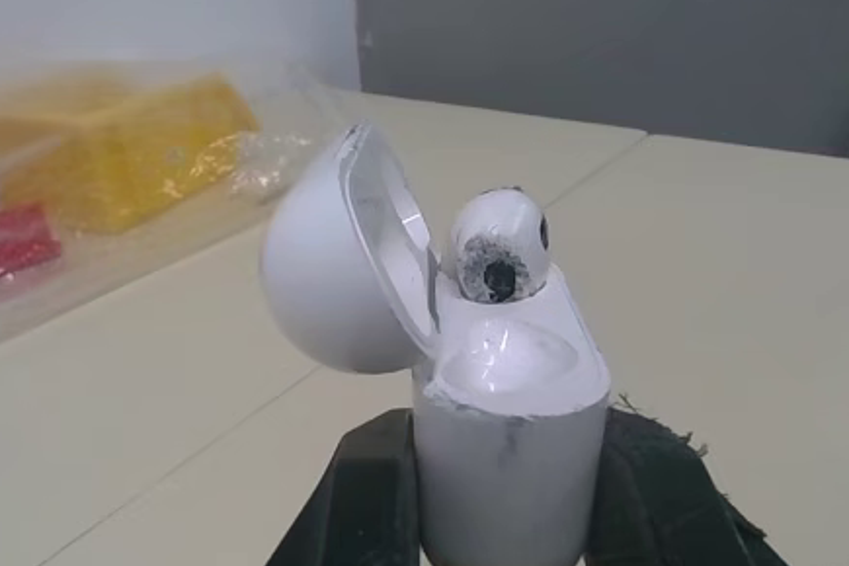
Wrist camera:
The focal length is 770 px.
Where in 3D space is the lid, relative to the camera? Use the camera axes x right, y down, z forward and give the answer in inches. (-0.3, -0.4, 2.8)
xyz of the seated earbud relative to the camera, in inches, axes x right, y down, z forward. (0.2, -0.5, 3.1)
